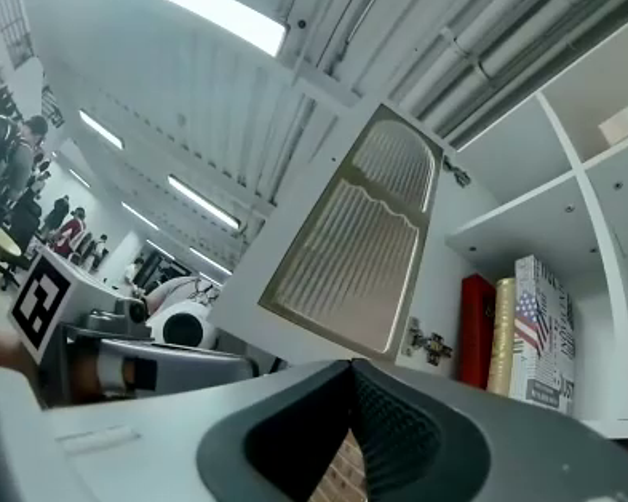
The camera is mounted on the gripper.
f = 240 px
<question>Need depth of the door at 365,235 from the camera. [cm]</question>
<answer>38.8 cm</answer>
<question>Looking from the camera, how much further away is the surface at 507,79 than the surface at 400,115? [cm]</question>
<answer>16.2 cm</answer>
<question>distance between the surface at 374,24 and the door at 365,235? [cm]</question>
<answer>150.2 cm</answer>
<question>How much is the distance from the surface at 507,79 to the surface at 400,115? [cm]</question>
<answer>75.6 cm</answer>
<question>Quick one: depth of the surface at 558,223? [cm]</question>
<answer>27.2 cm</answer>
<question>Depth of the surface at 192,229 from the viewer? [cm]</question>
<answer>474.2 cm</answer>
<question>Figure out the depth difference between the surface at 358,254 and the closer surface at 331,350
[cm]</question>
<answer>6.6 cm</answer>
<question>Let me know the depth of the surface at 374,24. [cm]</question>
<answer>107.5 cm</answer>
